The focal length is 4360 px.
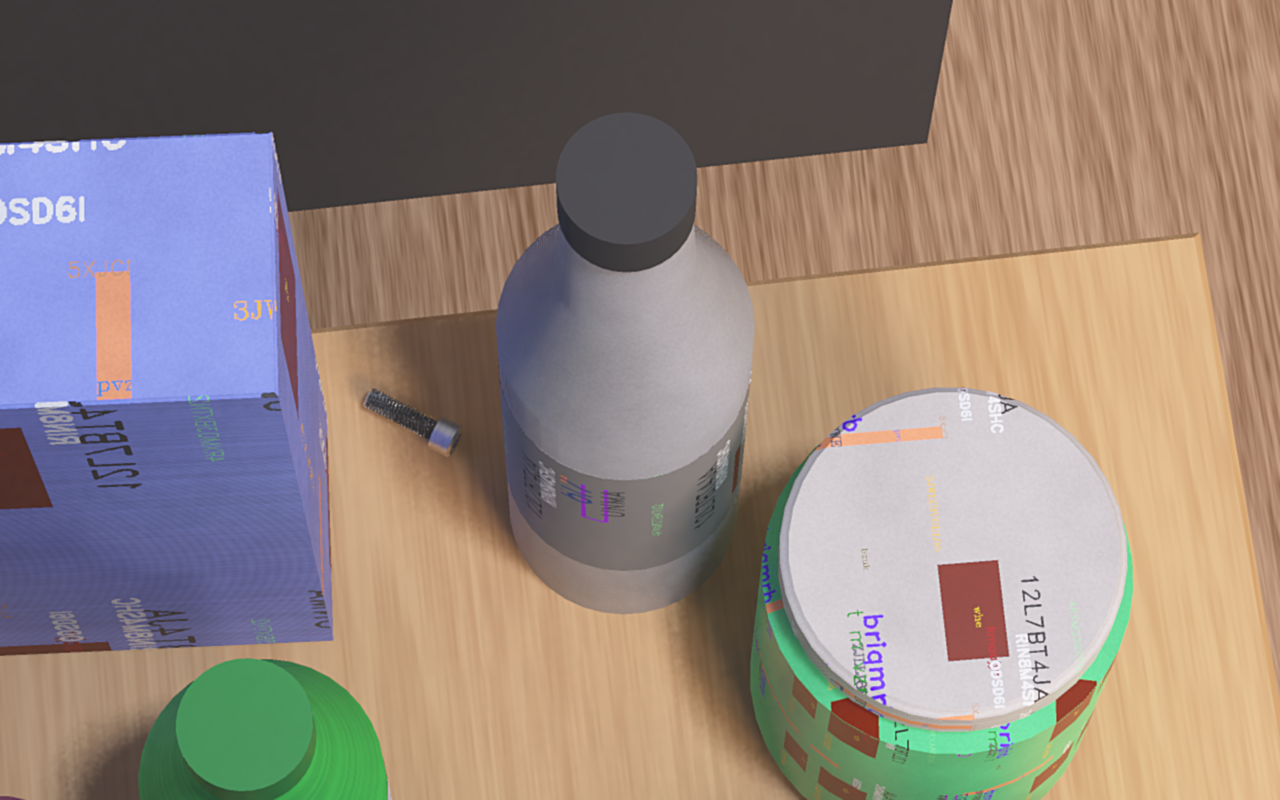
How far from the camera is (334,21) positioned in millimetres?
1668

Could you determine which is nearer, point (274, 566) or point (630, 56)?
point (274, 566)

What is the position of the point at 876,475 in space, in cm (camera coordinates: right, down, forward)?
(5.5, 1.8, 101.8)

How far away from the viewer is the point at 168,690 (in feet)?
3.686

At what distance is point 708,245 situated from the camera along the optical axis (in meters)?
0.994

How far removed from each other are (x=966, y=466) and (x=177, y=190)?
198mm

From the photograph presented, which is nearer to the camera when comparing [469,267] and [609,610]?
[609,610]

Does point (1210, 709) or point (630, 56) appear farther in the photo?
point (630, 56)

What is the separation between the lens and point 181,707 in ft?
3.136

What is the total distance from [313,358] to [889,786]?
18.0 cm

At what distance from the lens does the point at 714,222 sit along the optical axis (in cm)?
184.9

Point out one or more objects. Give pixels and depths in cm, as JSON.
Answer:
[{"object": "jar", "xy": [938, 603], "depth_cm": 100.8}, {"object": "bolt", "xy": [417, 422], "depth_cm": 114.0}]

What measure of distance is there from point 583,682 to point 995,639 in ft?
0.508

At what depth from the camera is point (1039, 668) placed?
3.291ft

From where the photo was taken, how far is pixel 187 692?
3.140ft

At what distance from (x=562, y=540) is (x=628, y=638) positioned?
0.056 m

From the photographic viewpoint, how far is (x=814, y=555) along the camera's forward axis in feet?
3.318

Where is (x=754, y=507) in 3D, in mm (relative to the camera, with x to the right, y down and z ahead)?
(30, 28, 1140)
